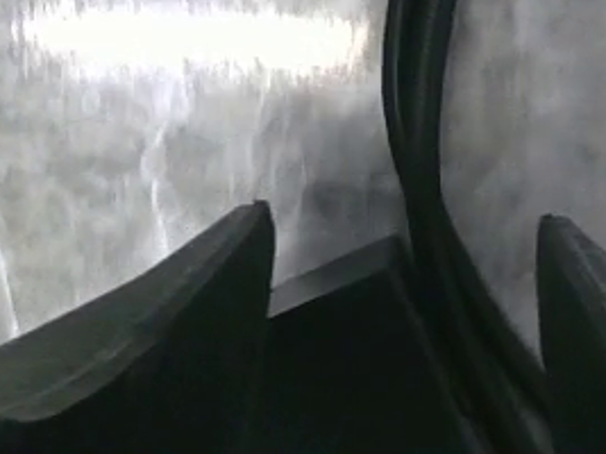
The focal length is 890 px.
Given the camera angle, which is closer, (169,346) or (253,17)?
(169,346)

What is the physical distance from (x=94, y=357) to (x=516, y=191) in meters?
0.096

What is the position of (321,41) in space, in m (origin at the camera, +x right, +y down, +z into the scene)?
(0.003, -0.034, 0.163)

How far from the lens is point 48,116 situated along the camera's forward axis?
17.4 cm

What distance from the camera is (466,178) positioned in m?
0.164

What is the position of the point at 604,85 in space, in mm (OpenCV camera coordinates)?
(55, -26, 156)

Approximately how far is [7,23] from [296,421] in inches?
3.55

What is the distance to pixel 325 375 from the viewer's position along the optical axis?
151mm

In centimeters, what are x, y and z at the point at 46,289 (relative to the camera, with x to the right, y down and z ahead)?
(-4.8, 1.1, 18.2)

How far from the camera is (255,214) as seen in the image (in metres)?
0.145

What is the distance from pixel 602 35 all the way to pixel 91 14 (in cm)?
9.5

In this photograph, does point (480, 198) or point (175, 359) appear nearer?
point (175, 359)

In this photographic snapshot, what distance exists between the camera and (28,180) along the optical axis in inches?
7.00

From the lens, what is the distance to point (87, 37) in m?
0.170

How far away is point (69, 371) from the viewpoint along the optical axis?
0.087 metres

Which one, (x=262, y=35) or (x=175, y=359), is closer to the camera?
(x=175, y=359)

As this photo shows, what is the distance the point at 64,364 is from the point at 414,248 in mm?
88

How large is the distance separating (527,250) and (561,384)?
5.4 cm

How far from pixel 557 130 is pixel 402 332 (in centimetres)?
4.7

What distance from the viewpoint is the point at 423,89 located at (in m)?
0.156

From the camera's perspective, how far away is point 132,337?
95 millimetres
